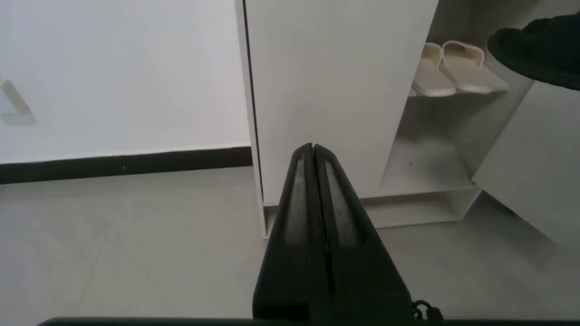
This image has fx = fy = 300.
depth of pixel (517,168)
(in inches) The camera is 19.2 inches from pixel (517,168).
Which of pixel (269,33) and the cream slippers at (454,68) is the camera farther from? My answer is the cream slippers at (454,68).
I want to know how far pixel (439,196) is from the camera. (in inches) Depth: 27.0 inches.
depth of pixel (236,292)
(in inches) I'd estimate 21.8 inches.
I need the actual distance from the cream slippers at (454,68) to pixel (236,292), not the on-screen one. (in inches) Around 21.9 inches, point to point.
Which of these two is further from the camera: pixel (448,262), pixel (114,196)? Pixel (114,196).
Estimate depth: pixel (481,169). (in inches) Estimated at 21.5 inches.
